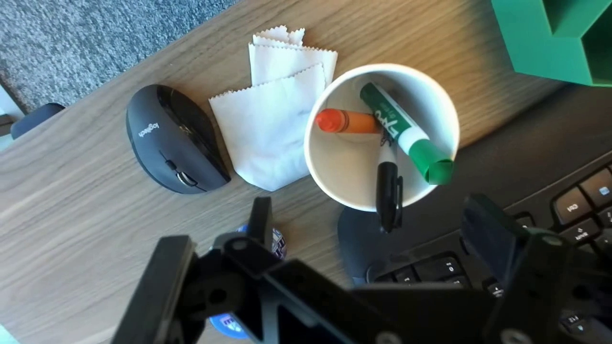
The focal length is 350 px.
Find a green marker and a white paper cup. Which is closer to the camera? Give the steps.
Green marker: pixel (432, 161), depth ≈ 19.9 cm
White paper cup: pixel (341, 153), depth ≈ 26.9 cm
Depths: 19.9 < 26.9
Closer: green marker
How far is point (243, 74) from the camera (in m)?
0.303
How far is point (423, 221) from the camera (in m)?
0.311
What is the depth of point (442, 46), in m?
0.286
